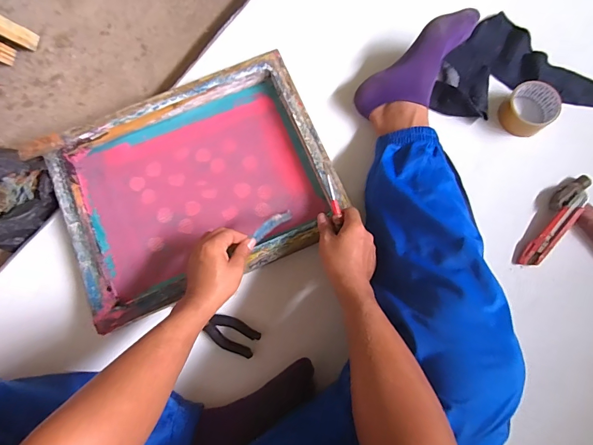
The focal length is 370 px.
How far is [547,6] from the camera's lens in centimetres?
72.7

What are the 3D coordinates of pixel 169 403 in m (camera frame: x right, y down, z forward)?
(-0.190, 0.272, 0.549)

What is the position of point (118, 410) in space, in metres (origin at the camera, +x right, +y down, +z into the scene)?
(-0.179, 0.189, 0.369)

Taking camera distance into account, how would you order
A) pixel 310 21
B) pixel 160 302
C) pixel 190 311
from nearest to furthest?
pixel 190 311, pixel 160 302, pixel 310 21

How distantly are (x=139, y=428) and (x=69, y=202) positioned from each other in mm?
415

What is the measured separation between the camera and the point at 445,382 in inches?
16.34

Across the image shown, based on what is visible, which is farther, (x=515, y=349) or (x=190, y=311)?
(x=190, y=311)

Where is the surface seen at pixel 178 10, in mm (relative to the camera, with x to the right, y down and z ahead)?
(-256, -463, 798)

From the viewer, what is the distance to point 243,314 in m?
0.615

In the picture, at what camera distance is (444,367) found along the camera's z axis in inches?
16.72

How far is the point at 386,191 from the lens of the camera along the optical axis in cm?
56.5

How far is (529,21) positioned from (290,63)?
0.473 meters

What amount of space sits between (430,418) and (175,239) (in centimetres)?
47.8

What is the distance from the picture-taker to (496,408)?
15.36 inches

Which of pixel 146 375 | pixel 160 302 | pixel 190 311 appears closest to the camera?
pixel 146 375

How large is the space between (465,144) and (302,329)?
0.440m

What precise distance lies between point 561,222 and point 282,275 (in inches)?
18.17

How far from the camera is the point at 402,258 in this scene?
0.525m

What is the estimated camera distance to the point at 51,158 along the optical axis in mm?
635

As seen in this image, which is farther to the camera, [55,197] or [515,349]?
[55,197]

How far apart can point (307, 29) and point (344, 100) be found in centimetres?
17.3

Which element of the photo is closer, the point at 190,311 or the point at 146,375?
the point at 146,375

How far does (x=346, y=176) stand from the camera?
64.1 cm
